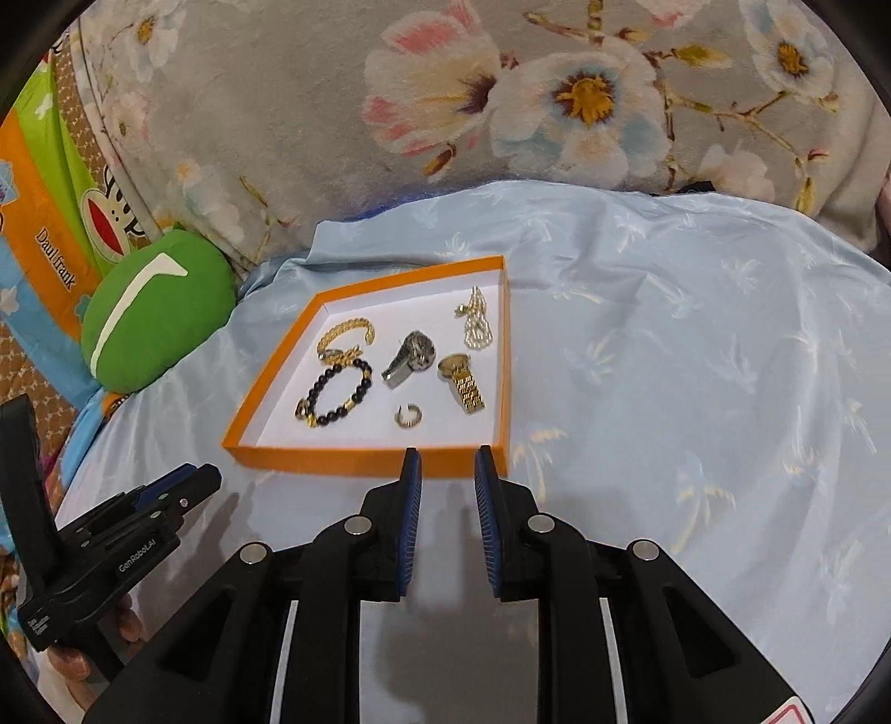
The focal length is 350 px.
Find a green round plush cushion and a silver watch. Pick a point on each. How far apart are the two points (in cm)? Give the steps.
Green round plush cushion: at (158, 311), depth ≈ 41.9 cm
Silver watch: at (409, 356), depth ≈ 26.4 cm
Difference in the image plane ≈ 46.2 cm
Depth difference = 41.9 − 26.4 = 15.5 cm
Straight-line distance = √(difference in the image plane² + depth difference²) = √(46.2² + 15.5²) = 48.7 cm
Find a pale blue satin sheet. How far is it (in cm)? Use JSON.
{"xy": [668, 362], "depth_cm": 19.6}
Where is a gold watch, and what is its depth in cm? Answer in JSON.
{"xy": [461, 379], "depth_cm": 22.5}
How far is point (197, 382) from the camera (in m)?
0.357
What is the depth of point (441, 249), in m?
0.341
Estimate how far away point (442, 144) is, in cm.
35.1
